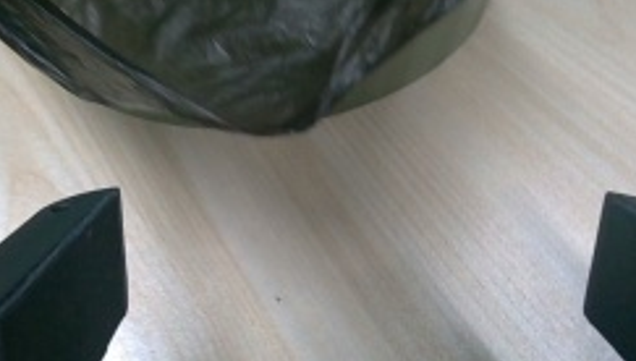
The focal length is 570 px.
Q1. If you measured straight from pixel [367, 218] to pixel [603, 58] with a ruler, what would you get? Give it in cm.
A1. Around 8.6 centimetres

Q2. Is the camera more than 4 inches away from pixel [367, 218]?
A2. Yes

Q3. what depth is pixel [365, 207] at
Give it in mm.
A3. Around 138 millimetres

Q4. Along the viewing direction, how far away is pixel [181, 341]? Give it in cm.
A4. Around 12.1 centimetres

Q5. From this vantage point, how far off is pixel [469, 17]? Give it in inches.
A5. Around 6.3 inches

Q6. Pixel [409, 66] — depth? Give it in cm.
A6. Around 15.3 centimetres

